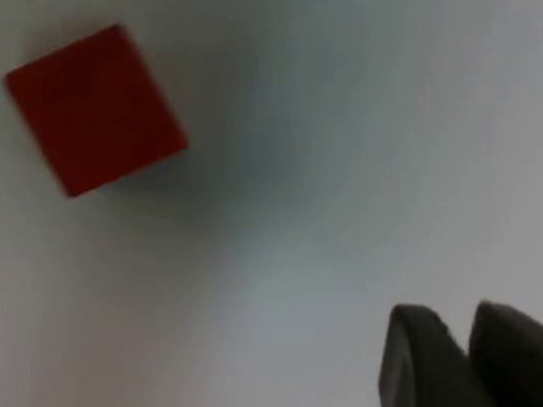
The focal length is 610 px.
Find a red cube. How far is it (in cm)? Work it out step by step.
Position in the image: (102, 122)
Opposite edges: (64, 47), (127, 173)
Size in the image = sqrt((127 - 64)^2 + (173 - 47)^2) = 141 px
True size ≈ 5.0 cm
Depth = focal length * true size / size in the image = 610 * 5.0 / 141 = 21.6 cm
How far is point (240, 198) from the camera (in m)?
0.278
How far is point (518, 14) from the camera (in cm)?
27.7
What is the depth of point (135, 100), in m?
0.223
